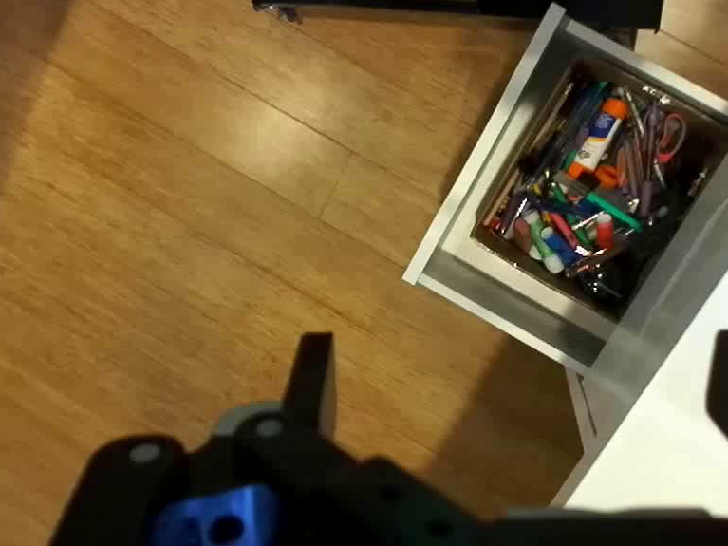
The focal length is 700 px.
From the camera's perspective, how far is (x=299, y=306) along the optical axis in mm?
1334

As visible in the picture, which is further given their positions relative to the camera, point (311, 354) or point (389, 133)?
point (389, 133)

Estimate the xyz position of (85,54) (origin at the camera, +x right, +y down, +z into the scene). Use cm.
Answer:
(-52.1, -41.0, 133.7)

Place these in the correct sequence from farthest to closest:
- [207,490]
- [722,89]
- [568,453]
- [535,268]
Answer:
[568,453]
[722,89]
[535,268]
[207,490]

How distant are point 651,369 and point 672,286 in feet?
0.443

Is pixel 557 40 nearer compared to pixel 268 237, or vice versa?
pixel 557 40

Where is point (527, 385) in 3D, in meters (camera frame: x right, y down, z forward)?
(0.302, 0.209, 1.272)

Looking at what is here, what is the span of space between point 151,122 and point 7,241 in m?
0.399

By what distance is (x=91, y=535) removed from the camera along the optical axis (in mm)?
92

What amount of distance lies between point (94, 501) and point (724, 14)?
50.12 inches

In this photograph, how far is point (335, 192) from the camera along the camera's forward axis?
4.216ft

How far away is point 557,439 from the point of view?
127.8cm

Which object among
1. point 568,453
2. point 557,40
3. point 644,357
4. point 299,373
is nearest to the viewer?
point 299,373

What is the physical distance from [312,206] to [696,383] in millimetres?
910

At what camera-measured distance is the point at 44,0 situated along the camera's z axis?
1337 mm

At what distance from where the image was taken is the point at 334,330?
132.8 cm

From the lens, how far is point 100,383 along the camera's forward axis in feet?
4.734

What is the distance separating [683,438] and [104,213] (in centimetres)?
118.3

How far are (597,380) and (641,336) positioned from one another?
0.092 m

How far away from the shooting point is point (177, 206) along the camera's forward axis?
53.14 inches

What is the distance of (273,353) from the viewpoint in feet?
4.461

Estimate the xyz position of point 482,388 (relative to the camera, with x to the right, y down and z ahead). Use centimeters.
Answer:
(22.2, 21.7, 128.9)

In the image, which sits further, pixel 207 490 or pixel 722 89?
pixel 722 89
